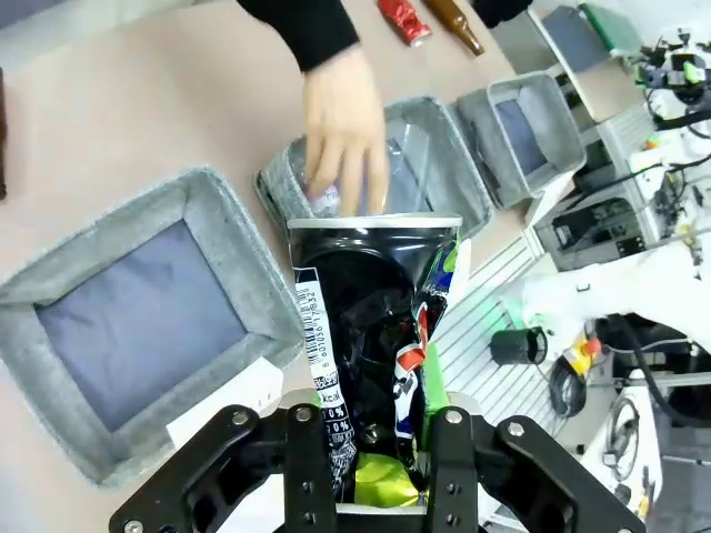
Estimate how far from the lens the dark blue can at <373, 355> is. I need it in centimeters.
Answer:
From the viewpoint of this photo, the dark blue can at <373, 355> is 11.4 centimeters away.
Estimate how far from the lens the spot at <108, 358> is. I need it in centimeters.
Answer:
From the viewpoint of this photo, the spot at <108, 358> is 38.4 centimeters away.
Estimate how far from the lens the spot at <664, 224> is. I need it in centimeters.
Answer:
From the viewpoint of this photo, the spot at <664, 224> is 160.1 centimeters away.
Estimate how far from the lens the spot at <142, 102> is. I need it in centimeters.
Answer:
From the viewpoint of this photo, the spot at <142, 102> is 45.2 centimeters away.
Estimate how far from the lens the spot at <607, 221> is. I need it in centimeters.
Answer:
From the viewpoint of this photo, the spot at <607, 221> is 183.4 centimeters away.
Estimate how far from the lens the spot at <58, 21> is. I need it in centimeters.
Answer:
From the viewpoint of this photo, the spot at <58, 21> is 41.3 centimeters away.
